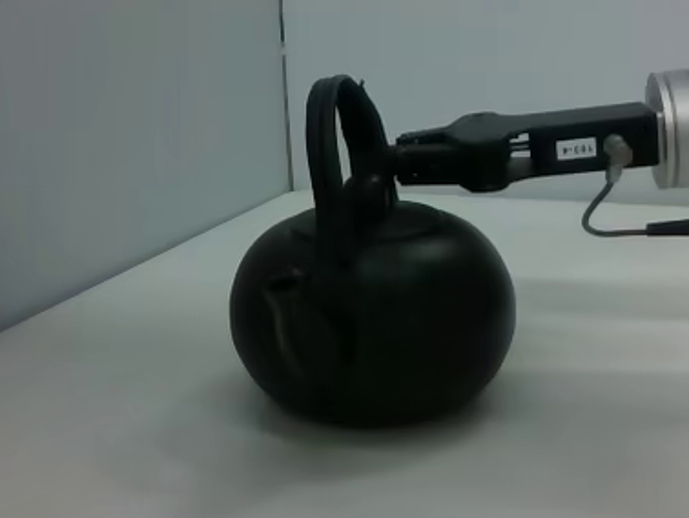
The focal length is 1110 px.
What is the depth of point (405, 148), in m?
0.515
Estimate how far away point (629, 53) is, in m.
0.832
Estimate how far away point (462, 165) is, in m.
0.507
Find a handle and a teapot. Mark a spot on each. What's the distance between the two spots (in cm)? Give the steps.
Handle: pixel (347, 207), depth: about 47.1 cm
Teapot: pixel (372, 307), depth: about 46.2 cm
Difference across the image: about 4.3 cm
Depth difference = 47.1 - 46.2 = 0.9 cm
Straight-line distance = sqrt(difference across the image^2 + depth difference^2) = sqrt(4.3^2 + 0.9^2) = 4.4 cm
